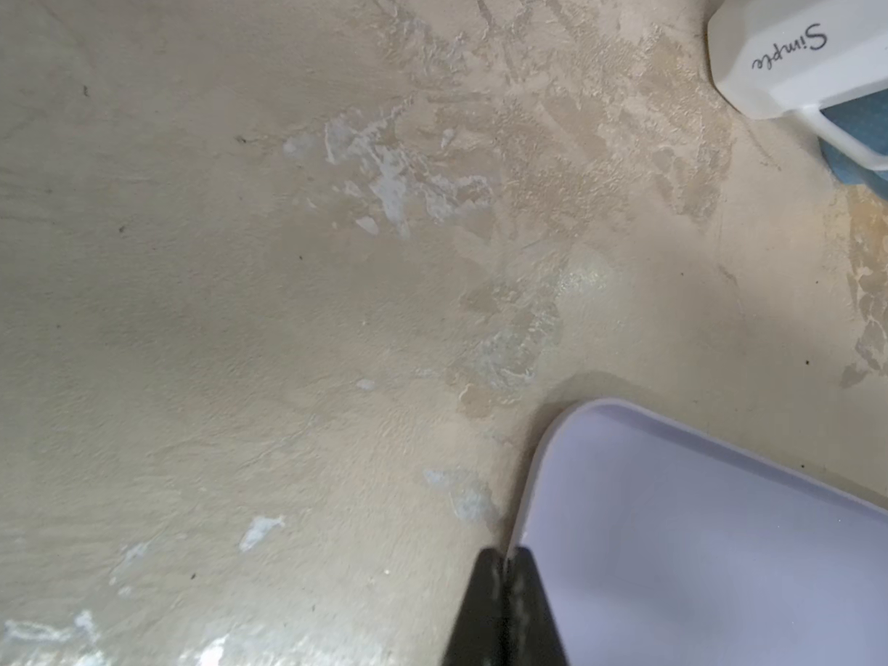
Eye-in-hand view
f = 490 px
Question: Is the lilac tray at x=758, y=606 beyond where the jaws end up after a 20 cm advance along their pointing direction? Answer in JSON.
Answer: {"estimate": false}

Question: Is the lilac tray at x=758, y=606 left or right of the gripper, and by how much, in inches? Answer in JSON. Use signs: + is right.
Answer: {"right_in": 5}

